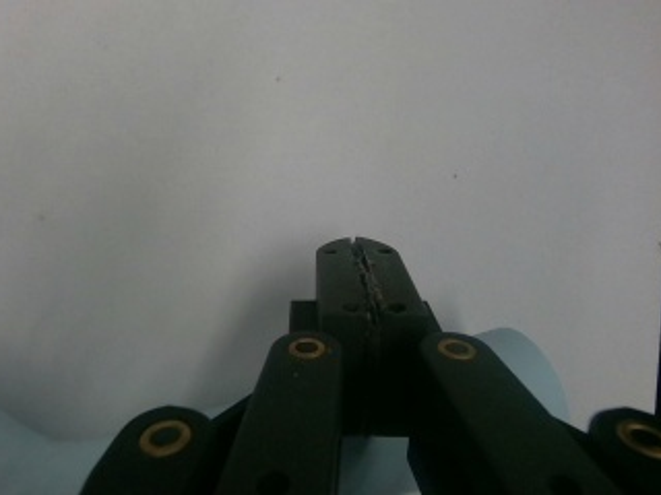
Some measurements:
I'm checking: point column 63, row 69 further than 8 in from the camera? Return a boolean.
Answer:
False
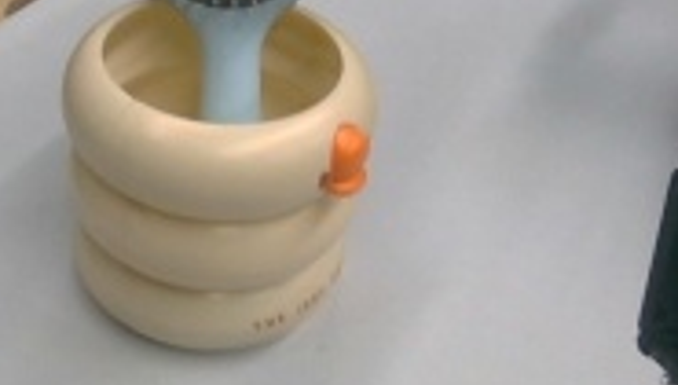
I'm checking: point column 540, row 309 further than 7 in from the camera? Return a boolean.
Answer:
True
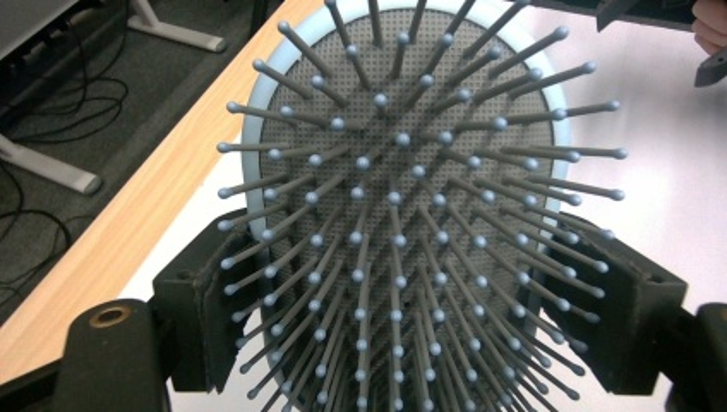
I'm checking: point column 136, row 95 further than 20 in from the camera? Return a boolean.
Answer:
True
